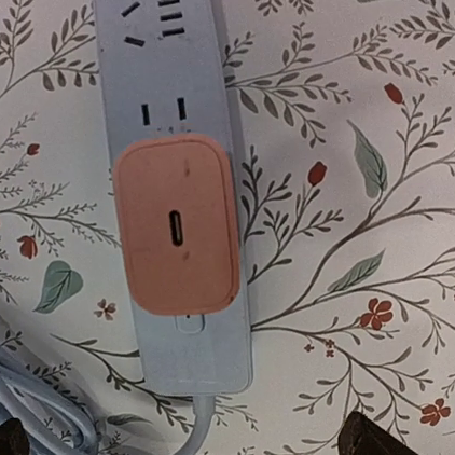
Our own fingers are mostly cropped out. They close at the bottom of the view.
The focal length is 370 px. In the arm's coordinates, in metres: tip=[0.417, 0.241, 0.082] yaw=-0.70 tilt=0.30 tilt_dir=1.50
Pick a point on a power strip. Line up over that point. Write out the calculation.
Power strip: pixel (160, 54)
Where the gripper would land: (204, 367)
Gap right in the image ≈ -0.014 m
Gap up in the image ≈ 0.115 m
Image right, in the arm's axes = (cos(yaw), sin(yaw)) = (cos(-0.70), sin(-0.70)) = (0.765, -0.644)
Image up, in the arm's axes = (-sin(yaw), cos(yaw)) = (0.644, 0.765)
Move = gap right × image right + gap up × image up = -0.014 × (0.765, -0.644) + 0.115 × (0.644, 0.765) = (0.063, 0.097) m
Goal = tip + move = (0.417, 0.241) + (0.063, 0.097) = (0.480, 0.338) m
Length of the move = √(0.063² + 0.097²) = 0.116 m
Already lined up (within 0.02 m)? 0.116 ≥ 0.02, so no
